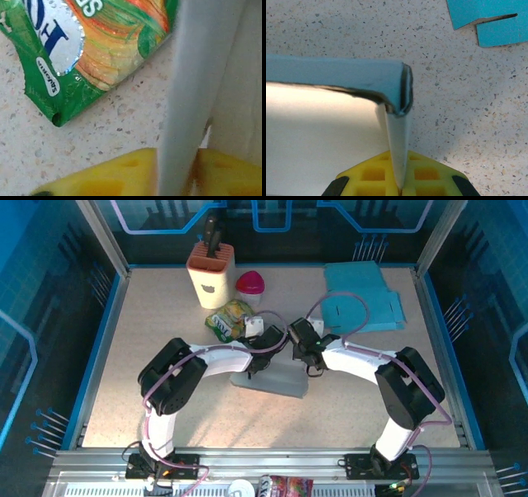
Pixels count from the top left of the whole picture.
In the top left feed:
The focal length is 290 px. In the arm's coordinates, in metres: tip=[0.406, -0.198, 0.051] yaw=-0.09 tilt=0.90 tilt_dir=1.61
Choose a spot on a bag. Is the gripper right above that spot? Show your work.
Bag: at (84, 16)
Going straight down, the gripper lands at: (191, 171)
Gap right in the image: about -0.048 m
Gap up in the image: about 0.070 m
Image right, in the arm's axes = (cos(yaw), sin(yaw)) = (cos(-0.09), sin(-0.09)) = (0.996, -0.090)
Image up, in the arm's axes = (-sin(yaw), cos(yaw)) = (0.090, 0.996)
Move = gap right * image right + gap up * image up = -0.048 * (0.996, -0.090) + 0.070 * (0.090, 0.996) = (-0.042, 0.074) m
Target = tip + move = (0.406, -0.198) + (-0.042, 0.074) = (0.364, -0.124) m
Length of the move = sqrt((-0.042)^2 + 0.074^2) = 0.085 m
Lined up (within 0.02 m)? 0.085 >= 0.02, so no
